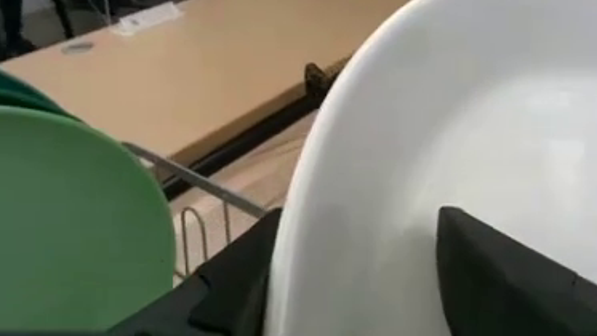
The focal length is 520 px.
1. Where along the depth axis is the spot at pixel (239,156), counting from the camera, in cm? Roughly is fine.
65 cm
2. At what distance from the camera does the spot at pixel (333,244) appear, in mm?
95 mm
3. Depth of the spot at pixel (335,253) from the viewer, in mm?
95 mm
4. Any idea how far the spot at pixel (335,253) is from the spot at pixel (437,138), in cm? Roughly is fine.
5 cm
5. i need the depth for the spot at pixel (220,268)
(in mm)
77 mm
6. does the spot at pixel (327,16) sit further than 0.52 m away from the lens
Yep
